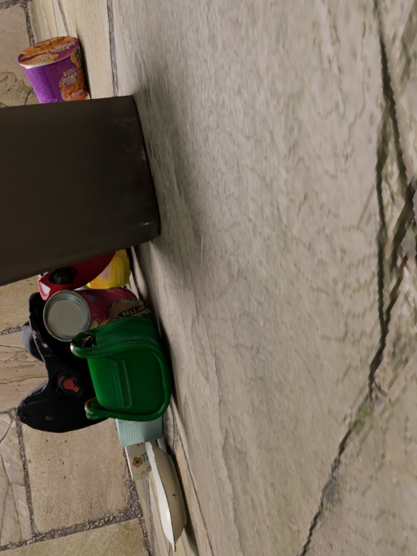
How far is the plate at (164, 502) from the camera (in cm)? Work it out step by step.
Opposite edges: (149, 442), (174, 550)
Physical span parallel to the image plane: about 17.8 cm
Apparent span = sqrt((174 - 149)^2 + (550 - 442)^2) = 111 px
Focal length: about 710 px
Depth = focal length * physical span / apparent span = 710 * 17.8 / 111 = 113.9 cm
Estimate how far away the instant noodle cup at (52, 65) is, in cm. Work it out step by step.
Opposite edges: (48, 38), (57, 102)
Physical span parallel to the image plane: about 11.0 cm
Apparent span = sqrt((57 - 48)^2 + (102 - 38)^2) = 65 px
Depth = focal length * physical span / apparent span = 710 * 11.0 / 65 = 120.2 cm
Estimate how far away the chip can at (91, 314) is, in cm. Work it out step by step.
Opposite edges: (44, 326), (128, 288)
Physical span parallel to the image plane: about 13.3 cm
Apparent span = sqrt((128 - 44)^2 + (326 - 288)^2) = 92 px
Depth = focal length * physical span / apparent span = 710 * 13.3 / 92 = 102.6 cm
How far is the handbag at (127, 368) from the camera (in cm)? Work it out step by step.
Opposite edges: (130, 316), (130, 421)
Physical span parallel to the image plane: about 13.5 cm
Apparent span = 421 - 316 = 105 px
Depth = focal length * physical span / apparent span = 710 * 13.5 / 105 = 91.3 cm
